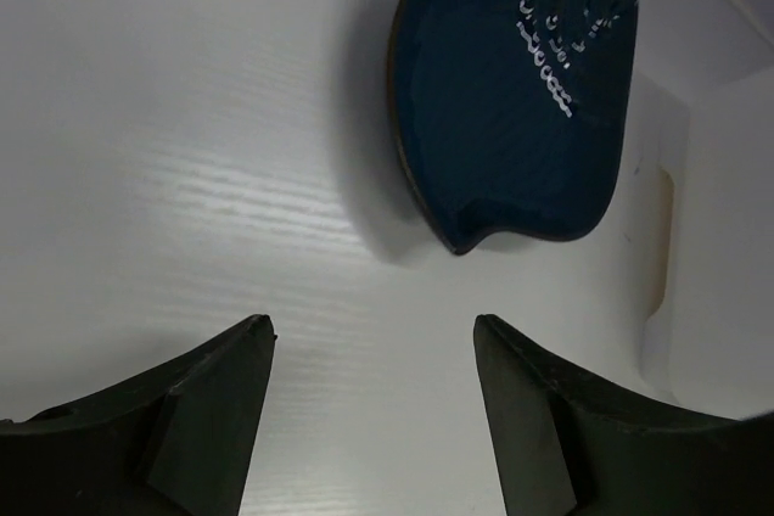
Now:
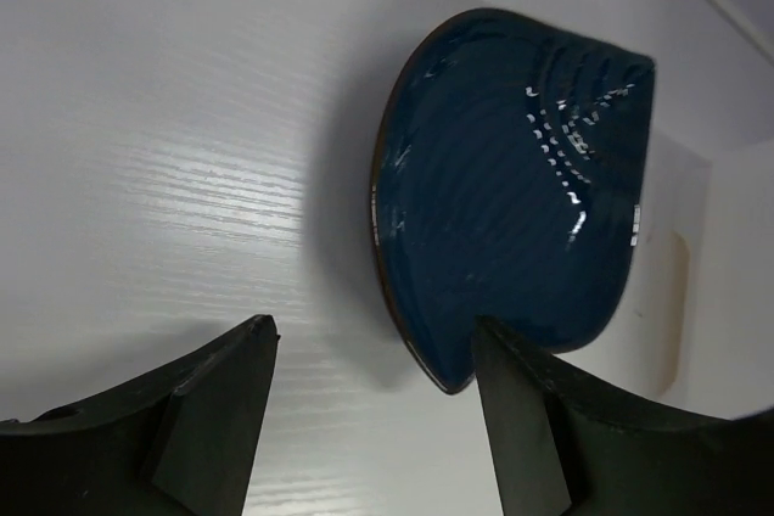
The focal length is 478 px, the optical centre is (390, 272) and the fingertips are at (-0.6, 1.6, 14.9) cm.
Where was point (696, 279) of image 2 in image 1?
[680, 205]
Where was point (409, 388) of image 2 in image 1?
[421, 261]
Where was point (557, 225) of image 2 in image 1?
[555, 131]
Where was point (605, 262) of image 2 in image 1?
[598, 164]
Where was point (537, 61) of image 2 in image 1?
out of view
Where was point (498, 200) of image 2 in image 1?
[498, 105]
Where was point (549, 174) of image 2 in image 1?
[542, 90]
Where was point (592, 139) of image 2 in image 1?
[580, 64]
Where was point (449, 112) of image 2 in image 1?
[453, 25]
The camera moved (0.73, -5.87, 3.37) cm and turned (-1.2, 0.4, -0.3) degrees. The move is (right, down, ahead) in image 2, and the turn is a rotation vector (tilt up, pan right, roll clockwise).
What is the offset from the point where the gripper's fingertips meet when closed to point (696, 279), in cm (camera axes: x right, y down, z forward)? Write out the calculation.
Same point in image 1: (680, 205)
Lens distortion: small
Corrected for the turn = (680, 205) rotated by (1.2, -0.4, 0.3) degrees = (677, 197)
Disparity in y = 197 − 279 = -82 px
Pixels from centre = 197 − 272 = -75 px
Depth = (focal length × move down − pixels from centre × move ahead) / disparity = (478 × (-5.87) − (-75) × 3.37) / (-82) = (-2805.86 − (-252.75)) / (-82) = -2553.11 / (-82) = 31.1 cm
Right of the camera ≈ 20.2 cm
Down from the camera ≈ 0.5 cm
Offset = (right, down, depth) − fingertips = (20.2, 0.5, 31.1) − (-0.6, 1.6, 14.9) = (20.8, -1.1, 16.2) cm
Between the fingers? no
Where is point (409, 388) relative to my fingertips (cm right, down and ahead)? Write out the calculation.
Same point in image 1: (421, 261)
Lens distortion: small
Corrected for the turn = (421, 261) rotated by (1.2, -0.4, 0.3) degrees = (418, 251)
Disparity in y = 251 − 388 = -137 px
Pixels from centre = 251 − 272 = -21 px
Depth = (focal length × move down − pixels from centre × move ahead) / disparity = (478 × (-5.87) − (-21) × 3.37) / (-137) = (-2805.86 − (-70.77)) / (-137) = -2735.09 / (-137) = 20.0 cm
Right of the camera = (x − centre x) × depth / focal length = (409 − 390) × 20.0 / 478 = 0.8 cm
Down from the camera = (y − centre y) × depth / focal length = (388 − 272) × 20.0 / 478 = 4.9 cm
Offset = (right, down, depth) − fingertips = (0.8, 4.9, 20.0) − (-0.6, 1.6, 14.9) = (1.4, 3.3, 5.1) cm
Between the fingers? no
